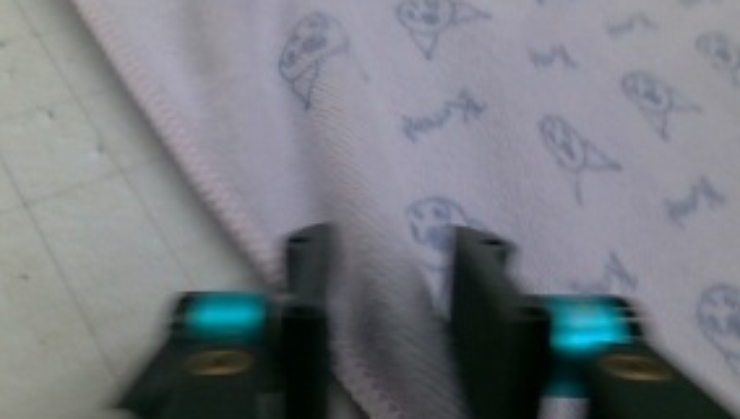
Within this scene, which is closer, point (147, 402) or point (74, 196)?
point (147, 402)

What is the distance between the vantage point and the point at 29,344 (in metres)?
0.09

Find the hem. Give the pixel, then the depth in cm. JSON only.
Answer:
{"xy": [358, 365], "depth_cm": 9.3}

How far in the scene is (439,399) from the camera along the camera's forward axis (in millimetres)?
89

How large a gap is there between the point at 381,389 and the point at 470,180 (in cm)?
6.4

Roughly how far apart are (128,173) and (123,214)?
0.01 metres

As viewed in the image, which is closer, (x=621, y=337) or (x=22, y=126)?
(x=621, y=337)

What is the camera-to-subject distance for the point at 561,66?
188 mm

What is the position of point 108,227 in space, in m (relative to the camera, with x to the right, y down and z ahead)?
(-0.053, 0.004, 0.111)

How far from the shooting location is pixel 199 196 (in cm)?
11.0

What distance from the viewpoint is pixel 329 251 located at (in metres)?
0.09

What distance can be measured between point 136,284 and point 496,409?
70mm

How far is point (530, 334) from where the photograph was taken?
74 millimetres

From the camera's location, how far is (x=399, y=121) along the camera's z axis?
0.14 m

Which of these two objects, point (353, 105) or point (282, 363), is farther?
point (353, 105)

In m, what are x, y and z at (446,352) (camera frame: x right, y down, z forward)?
(0.013, 0.024, 0.094)

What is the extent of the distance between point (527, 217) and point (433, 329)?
5.2cm

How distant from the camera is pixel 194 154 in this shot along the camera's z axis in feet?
0.35
